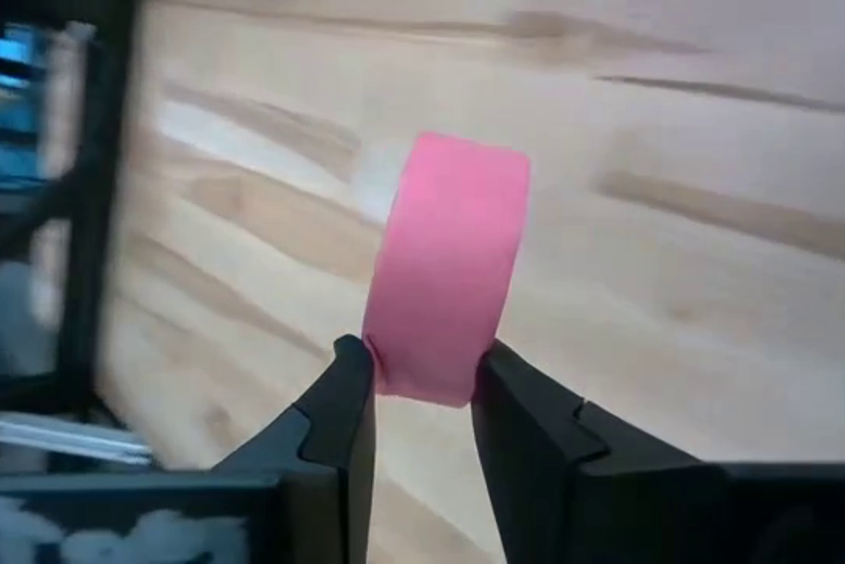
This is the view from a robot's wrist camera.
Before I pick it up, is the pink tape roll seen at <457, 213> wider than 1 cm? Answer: yes
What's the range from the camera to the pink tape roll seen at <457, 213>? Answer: roughly 9.4 cm
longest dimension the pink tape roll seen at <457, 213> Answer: roughly 5.2 cm
